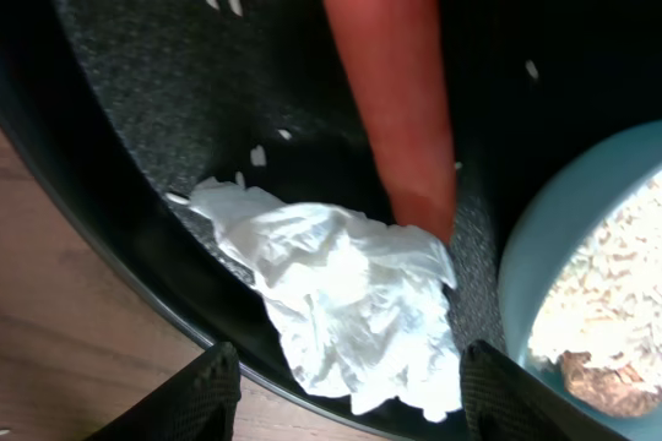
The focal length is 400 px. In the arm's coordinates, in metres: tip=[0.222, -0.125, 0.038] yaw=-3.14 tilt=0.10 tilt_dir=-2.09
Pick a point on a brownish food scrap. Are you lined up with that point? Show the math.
Brownish food scrap: pixel (597, 386)
Going straight down, the gripper lands at: (345, 326)
Error right in the picture ≈ 0.079 m
Error up in the picture ≈ -0.026 m
Picture right, in the arm's axes = (cos(yaw), sin(yaw)) = (cos(-3.14), sin(-3.14)) = (-1.000, -0.002)
Picture up, in the arm's axes = (-sin(yaw), cos(yaw)) = (0.002, -1.000)
Move = error right * picture right + error up * picture up = 0.079 * (-1.000, -0.002) + (-0.026) * (0.002, -1.000) = (-0.079, 0.026) m
Goal = tip + move = (0.222, -0.125) + (-0.079, 0.026) = (0.143, -0.099) m
Distance to move = sqrt((-0.079)^2 + 0.026^2) = 0.083 m
Lined up (within 0.02 m)? 0.083 >= 0.02, so no
